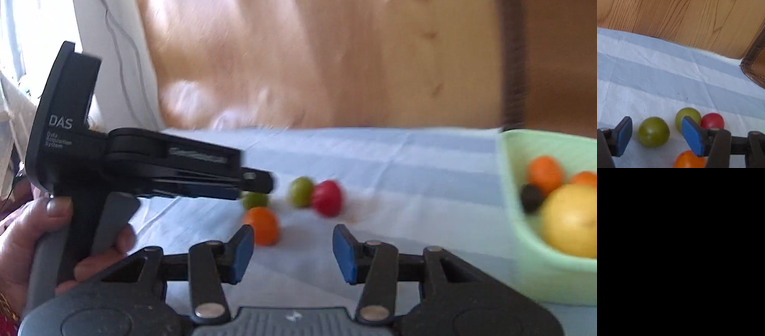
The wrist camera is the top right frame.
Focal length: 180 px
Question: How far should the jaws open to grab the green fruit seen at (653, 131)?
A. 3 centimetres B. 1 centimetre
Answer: A

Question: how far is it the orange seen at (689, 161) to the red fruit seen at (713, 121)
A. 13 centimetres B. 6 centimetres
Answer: B

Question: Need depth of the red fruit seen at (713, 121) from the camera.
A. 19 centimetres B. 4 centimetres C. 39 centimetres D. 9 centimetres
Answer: A

